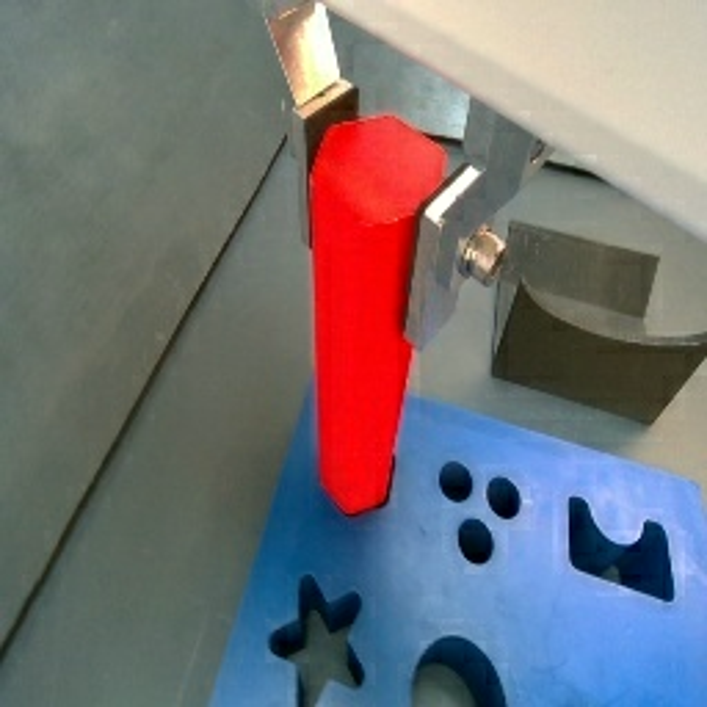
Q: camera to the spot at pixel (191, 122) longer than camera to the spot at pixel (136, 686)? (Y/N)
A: Y
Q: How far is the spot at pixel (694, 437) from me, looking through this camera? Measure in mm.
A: About 311 millimeters
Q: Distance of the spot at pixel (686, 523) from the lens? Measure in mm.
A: About 229 millimeters
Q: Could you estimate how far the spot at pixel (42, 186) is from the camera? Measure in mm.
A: About 283 millimeters
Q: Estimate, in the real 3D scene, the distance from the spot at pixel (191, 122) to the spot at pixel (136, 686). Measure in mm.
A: About 334 millimeters
